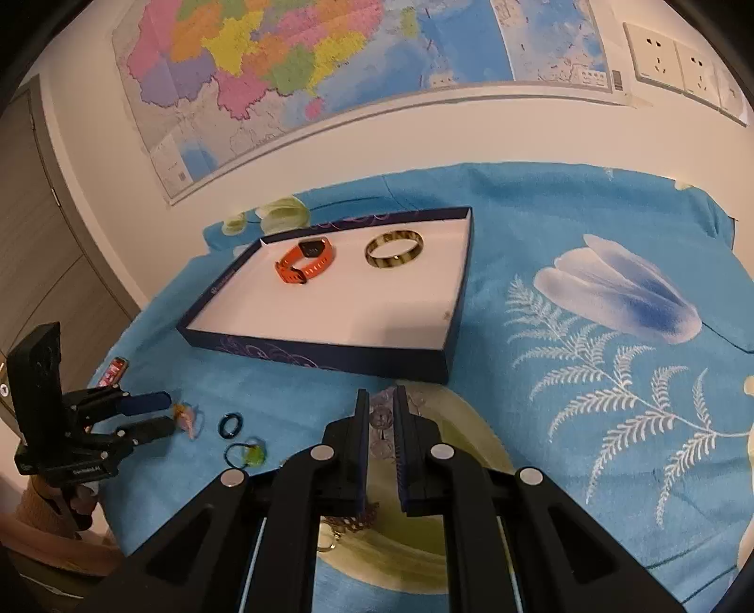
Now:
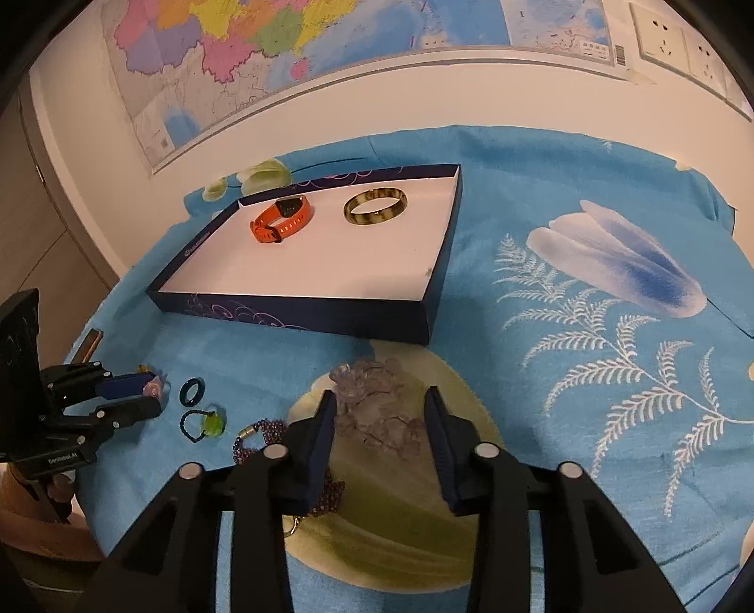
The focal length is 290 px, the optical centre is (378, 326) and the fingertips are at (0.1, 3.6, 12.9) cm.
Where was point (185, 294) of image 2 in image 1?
[218, 334]
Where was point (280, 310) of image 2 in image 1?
[314, 353]
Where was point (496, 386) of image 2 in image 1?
[507, 418]
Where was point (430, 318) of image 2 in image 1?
[449, 360]
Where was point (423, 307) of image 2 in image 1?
[443, 353]
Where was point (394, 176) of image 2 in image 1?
[410, 219]
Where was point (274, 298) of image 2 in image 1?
[307, 343]
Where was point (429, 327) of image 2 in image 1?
[447, 368]
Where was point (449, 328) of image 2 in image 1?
[465, 367]
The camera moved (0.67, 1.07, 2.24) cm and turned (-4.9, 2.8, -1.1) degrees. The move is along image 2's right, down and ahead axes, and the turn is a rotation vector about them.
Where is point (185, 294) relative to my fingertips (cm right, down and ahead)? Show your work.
Match in image 1: (218, 334)
Lens distortion: too large to triangulate
Estimated depth ≈ 19.8 cm
Right of the camera ≈ -15.7 cm
Down from the camera ≈ -2.6 cm
Offset = (right, down, depth) - fingertips = (-15.7, -2.6, 19.8) - (0.1, 3.6, 12.9) = (-15.8, -6.2, 6.9) cm
If I closed now, would that point be between the fingertips? no
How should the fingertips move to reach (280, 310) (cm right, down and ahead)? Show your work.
Match in image 1: (314, 353)
Lens distortion: too large to triangulate
Estimated depth ≈ 16.8 cm
Right of the camera ≈ -5.9 cm
Down from the camera ≈ -1.0 cm
Offset = (right, down, depth) - fingertips = (-5.9, -1.0, 16.8) - (0.1, 3.6, 12.9) = (-6.0, -4.6, 3.9) cm
If I closed now, would that point be between the fingertips? no
